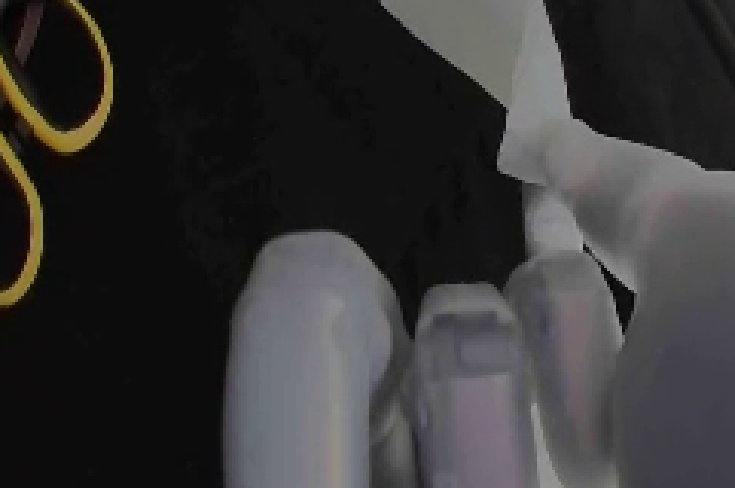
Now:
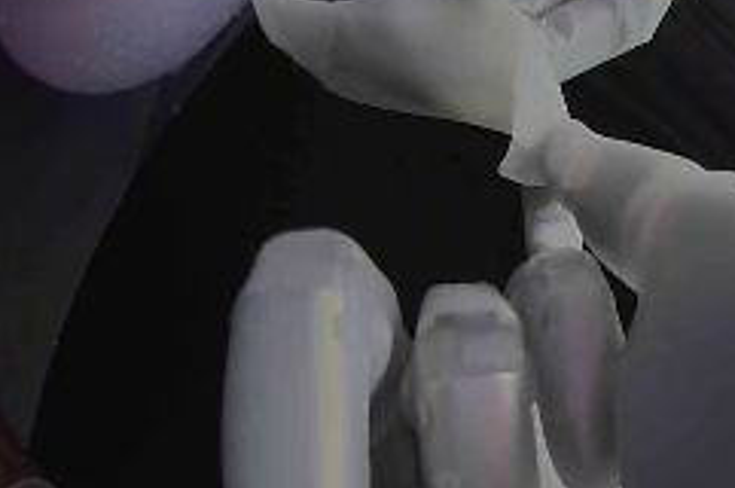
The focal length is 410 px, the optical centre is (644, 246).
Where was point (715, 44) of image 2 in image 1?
out of view
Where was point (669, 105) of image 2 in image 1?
[732, 6]
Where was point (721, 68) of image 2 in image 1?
out of view
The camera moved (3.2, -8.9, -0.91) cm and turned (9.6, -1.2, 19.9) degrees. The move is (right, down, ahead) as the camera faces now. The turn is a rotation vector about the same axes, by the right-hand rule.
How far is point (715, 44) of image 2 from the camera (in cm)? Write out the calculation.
Match in image 1: out of view, so can't triangulate
Depth ≈ 145.6 cm
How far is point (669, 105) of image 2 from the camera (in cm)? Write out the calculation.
Match in image 1: (732, 6)
Lens distortion: too large to triangulate
Depth ≈ 114.3 cm
